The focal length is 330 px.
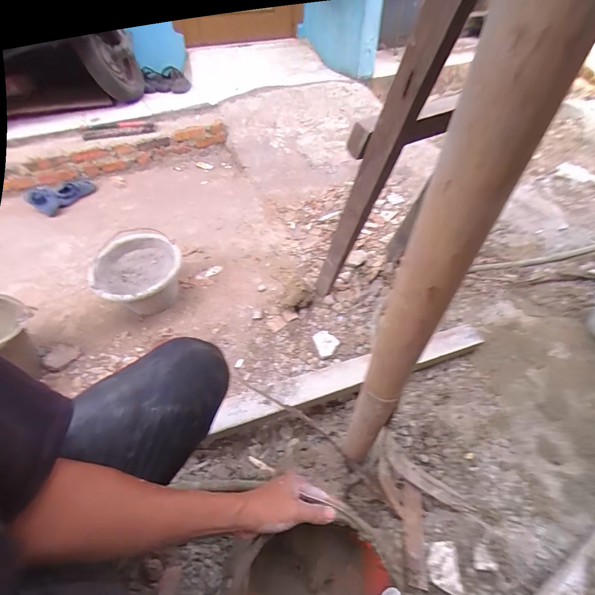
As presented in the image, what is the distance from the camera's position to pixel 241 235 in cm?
132.4

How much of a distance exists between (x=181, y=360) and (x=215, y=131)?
5.084 ft

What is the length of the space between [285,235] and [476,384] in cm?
86.3

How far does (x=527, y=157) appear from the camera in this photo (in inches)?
9.00

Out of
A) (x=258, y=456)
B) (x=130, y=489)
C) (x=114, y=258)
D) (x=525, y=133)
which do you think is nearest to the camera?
(x=525, y=133)

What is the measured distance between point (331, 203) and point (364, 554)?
1264mm

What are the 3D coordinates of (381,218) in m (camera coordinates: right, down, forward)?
(0.346, -0.322, 1.365)

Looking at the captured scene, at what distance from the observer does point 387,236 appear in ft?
4.225

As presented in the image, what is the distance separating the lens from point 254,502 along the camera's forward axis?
42.8 centimetres

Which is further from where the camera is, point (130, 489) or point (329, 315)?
point (329, 315)

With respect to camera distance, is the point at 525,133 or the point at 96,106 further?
the point at 96,106

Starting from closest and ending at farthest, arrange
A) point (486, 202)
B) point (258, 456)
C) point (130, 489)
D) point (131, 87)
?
point (486, 202) < point (130, 489) < point (258, 456) < point (131, 87)

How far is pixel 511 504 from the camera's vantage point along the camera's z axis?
0.623m

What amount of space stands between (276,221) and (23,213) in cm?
99.7

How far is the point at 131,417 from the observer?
403mm

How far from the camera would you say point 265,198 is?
4.916 ft

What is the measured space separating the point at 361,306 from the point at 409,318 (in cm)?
71.9

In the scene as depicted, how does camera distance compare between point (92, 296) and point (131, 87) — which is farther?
point (131, 87)

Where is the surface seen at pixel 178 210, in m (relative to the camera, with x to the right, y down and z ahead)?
(-0.529, -0.386, 1.478)

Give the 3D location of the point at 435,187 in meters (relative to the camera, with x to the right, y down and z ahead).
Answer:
(0.108, -0.086, 0.260)

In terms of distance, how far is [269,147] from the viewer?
1.621m

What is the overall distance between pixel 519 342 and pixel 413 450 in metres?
0.410

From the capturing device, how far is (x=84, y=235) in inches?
51.13
